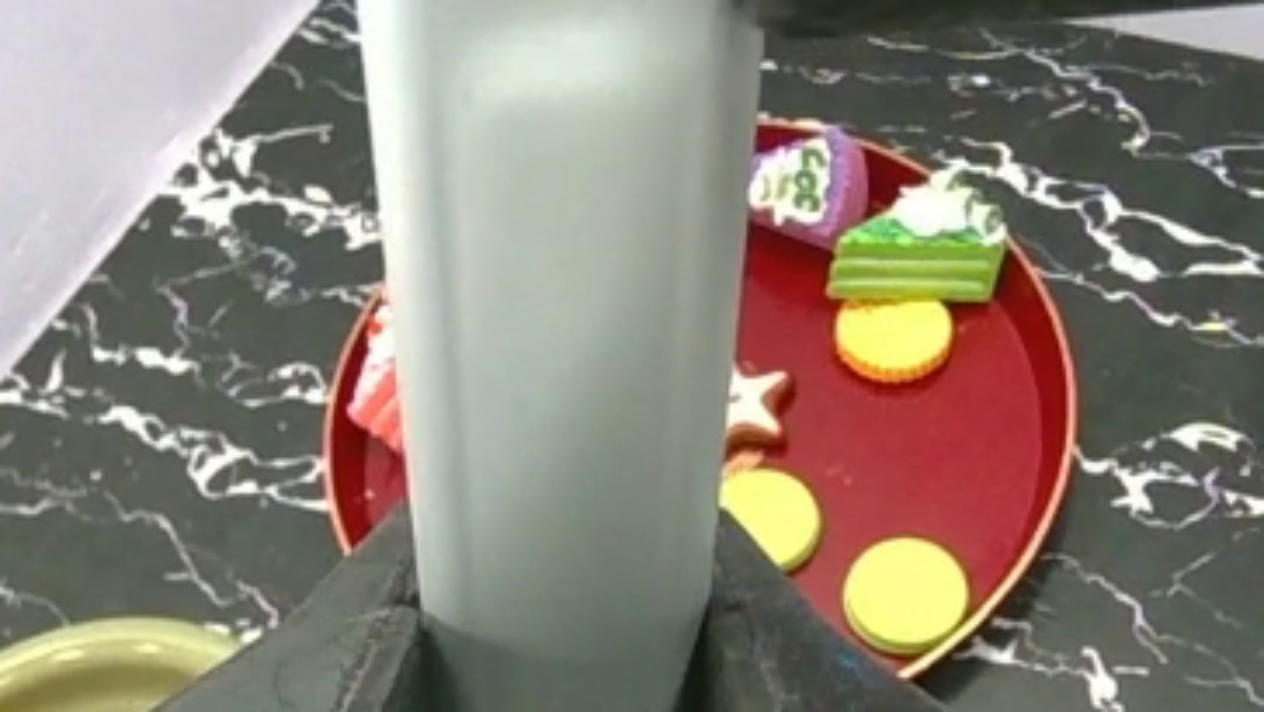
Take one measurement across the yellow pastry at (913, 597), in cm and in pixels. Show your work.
True span ~ 4.4 cm
Endpoints: (845, 597), (967, 597)
Span in pixels = 967 - 845 = 122 px
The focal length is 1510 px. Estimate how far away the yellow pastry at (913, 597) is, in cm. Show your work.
Distance from the camera = focal length * true span / span in pixels = 1510 * 4.4 / 122 = 54.5 cm
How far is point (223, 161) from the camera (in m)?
0.775
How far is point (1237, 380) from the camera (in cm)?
60.1
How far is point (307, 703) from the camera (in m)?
0.092
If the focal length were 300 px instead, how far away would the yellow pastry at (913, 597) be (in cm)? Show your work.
Distance from the camera = focal length * true span / span in pixels = 300 * 4.4 / 122 = 10.8 cm
